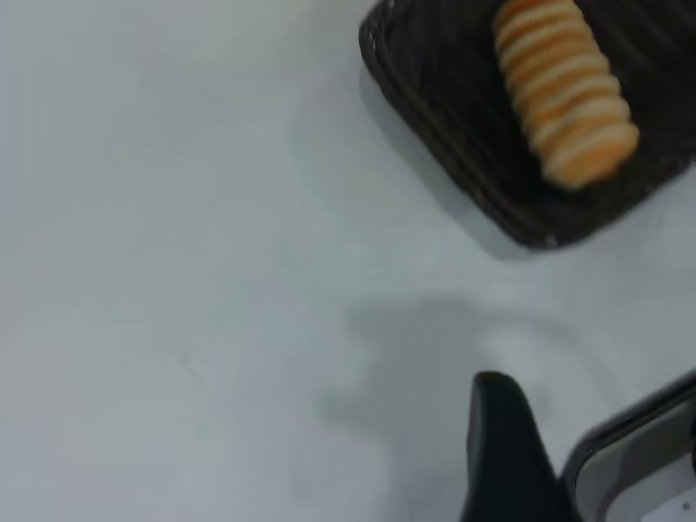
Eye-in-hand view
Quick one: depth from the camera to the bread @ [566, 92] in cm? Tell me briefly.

Somewhere near 42.8 cm.

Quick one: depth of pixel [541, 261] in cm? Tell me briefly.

50.3 cm.

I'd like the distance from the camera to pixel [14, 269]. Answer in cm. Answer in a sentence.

The camera is 55.1 cm from pixel [14, 269].

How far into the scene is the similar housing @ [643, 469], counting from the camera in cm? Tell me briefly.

Approximately 48.3 cm.

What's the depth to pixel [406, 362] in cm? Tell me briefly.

Depth: 51.2 cm.

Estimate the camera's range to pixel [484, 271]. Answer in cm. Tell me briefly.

Around 50.7 cm.

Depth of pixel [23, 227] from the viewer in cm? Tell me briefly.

About 55.1 cm from the camera.

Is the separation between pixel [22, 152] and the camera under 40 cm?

no

